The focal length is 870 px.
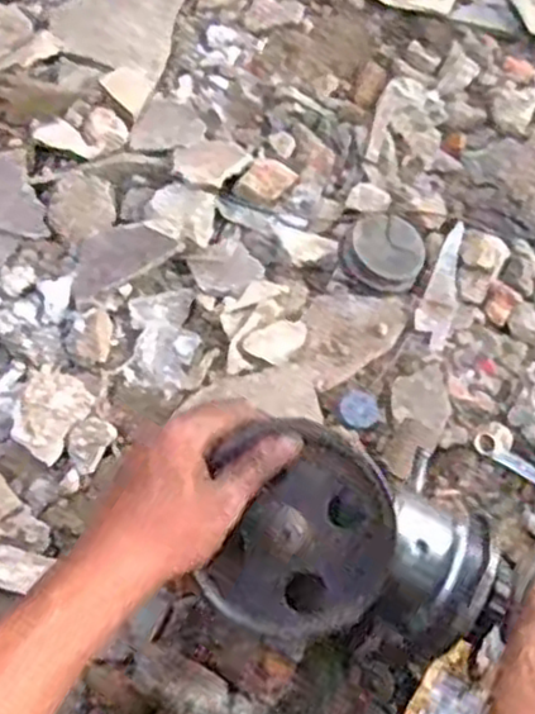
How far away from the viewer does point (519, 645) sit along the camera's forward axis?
19.99 inches

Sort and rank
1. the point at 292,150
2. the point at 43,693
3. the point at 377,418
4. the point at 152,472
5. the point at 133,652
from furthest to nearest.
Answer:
the point at 292,150, the point at 377,418, the point at 133,652, the point at 152,472, the point at 43,693

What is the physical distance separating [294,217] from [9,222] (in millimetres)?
246

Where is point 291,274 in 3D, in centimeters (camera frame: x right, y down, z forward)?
(2.0, -7.2, 74.2)

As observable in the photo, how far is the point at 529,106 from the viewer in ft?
2.699

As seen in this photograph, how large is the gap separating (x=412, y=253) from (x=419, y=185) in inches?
3.56

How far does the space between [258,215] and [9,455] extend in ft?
0.944

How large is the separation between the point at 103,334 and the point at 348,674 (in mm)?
313

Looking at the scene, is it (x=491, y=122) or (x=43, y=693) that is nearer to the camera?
(x=43, y=693)

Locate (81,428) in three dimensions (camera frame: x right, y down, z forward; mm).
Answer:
(-139, 52, 659)

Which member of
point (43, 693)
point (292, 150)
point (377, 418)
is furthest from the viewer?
point (292, 150)

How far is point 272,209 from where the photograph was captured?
0.764 metres

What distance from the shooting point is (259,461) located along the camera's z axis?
49.5 cm

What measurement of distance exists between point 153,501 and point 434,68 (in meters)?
0.575

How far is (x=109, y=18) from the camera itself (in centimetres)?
83.6

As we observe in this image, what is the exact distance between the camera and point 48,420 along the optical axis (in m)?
0.650

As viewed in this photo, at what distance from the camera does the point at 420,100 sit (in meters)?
0.824

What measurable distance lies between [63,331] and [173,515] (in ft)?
0.933

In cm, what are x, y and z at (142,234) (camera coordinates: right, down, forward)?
(-10.3, -10.1, 70.8)

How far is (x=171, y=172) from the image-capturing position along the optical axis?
75.9cm

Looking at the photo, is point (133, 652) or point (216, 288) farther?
point (216, 288)

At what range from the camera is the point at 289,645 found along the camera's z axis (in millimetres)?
616

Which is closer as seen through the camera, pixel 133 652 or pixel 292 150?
pixel 133 652
